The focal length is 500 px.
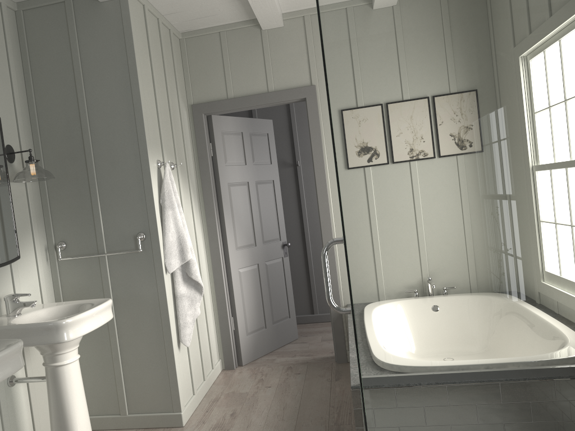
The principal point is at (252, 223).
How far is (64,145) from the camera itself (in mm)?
3157

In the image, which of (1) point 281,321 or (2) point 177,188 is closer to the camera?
(2) point 177,188

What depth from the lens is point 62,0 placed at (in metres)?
3.08

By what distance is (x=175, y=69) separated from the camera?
3791mm

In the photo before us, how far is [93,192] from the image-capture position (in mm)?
3128

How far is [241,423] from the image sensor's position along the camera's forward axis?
10.1 feet

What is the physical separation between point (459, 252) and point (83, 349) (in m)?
2.79

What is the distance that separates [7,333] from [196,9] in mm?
2522

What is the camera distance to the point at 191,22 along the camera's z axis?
3.81 meters

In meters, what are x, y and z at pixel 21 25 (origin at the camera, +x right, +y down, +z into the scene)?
(-1.46, -1.25, 3.15)

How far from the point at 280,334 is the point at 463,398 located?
141 inches

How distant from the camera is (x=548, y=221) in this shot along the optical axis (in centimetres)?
98

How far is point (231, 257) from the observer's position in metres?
4.12

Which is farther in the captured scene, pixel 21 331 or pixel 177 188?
pixel 177 188

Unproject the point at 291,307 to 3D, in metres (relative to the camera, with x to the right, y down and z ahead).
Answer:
(0.36, 0.80, 4.70)

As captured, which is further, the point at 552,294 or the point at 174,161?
the point at 174,161

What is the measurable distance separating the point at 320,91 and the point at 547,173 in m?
3.03

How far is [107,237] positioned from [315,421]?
171cm

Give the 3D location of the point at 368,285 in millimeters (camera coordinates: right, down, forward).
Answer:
(244, 131, 1047)

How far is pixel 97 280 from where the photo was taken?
10.4 feet

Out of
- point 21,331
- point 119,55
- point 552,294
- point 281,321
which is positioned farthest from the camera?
point 281,321

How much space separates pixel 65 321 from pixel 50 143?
132cm

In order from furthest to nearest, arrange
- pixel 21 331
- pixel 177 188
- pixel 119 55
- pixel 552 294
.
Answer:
pixel 177 188 > pixel 119 55 > pixel 21 331 > pixel 552 294
